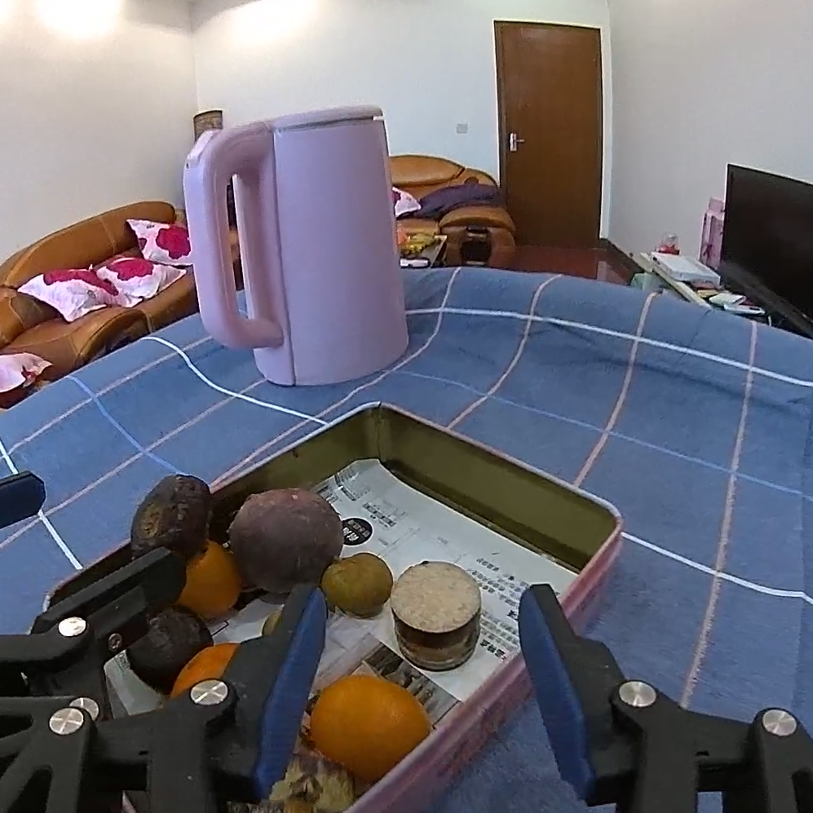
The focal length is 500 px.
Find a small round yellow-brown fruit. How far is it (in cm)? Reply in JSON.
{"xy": [355, 583], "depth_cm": 19.8}
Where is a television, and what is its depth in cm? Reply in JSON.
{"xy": [786, 237], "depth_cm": 120.4}
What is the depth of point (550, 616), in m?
0.102
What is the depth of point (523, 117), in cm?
328.1
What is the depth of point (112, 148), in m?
2.457
